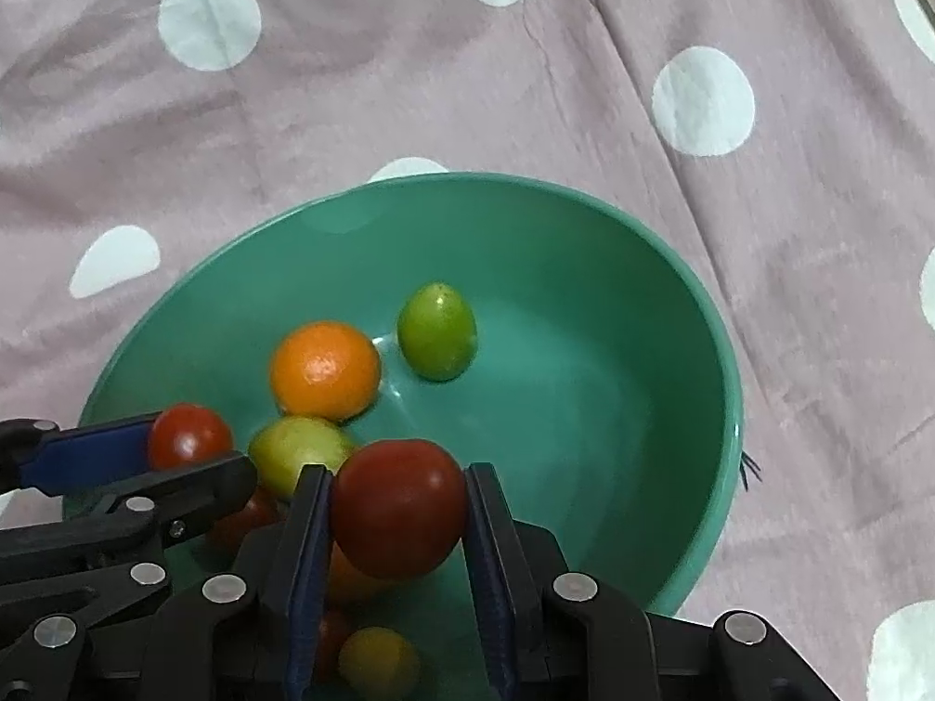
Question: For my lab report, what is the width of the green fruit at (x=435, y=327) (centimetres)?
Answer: 3 cm

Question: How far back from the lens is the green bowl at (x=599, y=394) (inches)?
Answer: 8 in

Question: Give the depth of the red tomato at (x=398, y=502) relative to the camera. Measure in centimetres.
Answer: 10 cm

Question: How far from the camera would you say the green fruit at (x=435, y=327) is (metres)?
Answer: 0.22 m

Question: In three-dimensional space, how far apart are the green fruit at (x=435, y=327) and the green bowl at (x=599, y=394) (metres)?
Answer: 0.07 m

